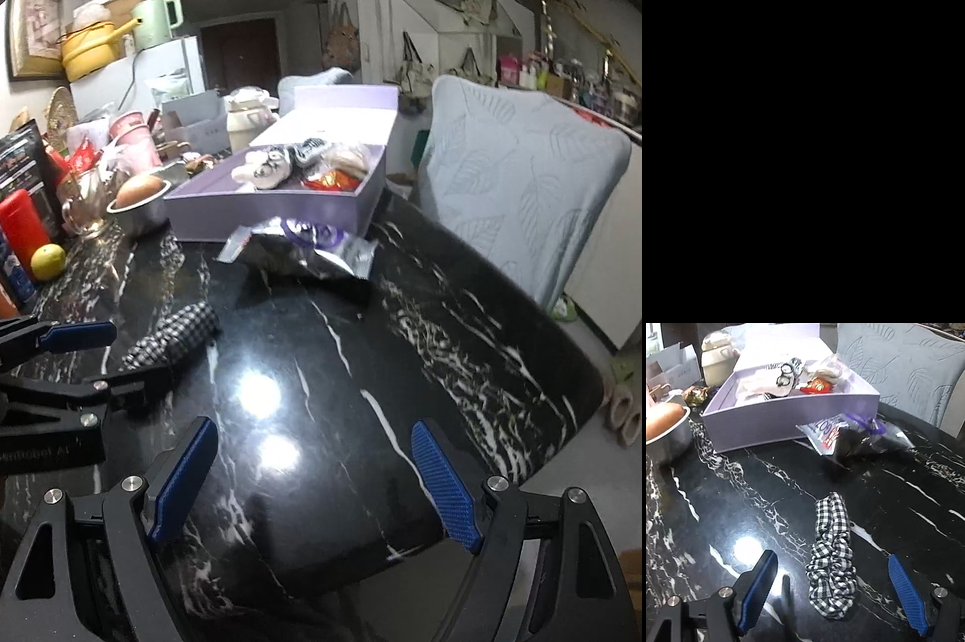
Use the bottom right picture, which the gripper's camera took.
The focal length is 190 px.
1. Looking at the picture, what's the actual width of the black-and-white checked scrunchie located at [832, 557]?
1.1 in
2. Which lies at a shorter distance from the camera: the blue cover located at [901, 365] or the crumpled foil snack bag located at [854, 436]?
The crumpled foil snack bag
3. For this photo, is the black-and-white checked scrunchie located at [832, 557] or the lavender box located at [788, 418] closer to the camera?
The black-and-white checked scrunchie
